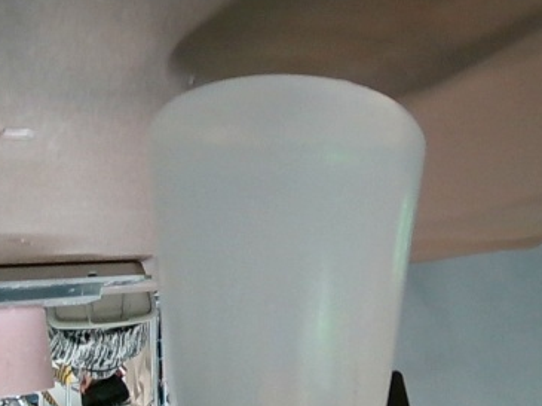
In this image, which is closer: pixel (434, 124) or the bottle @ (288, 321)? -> The bottle @ (288, 321)
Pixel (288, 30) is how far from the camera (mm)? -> 117 mm
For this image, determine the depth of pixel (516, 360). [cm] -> 156.4 cm
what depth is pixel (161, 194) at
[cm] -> 12.3 cm
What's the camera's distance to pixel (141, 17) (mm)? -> 110 mm
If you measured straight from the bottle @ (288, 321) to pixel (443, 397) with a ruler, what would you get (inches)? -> 74.6 in
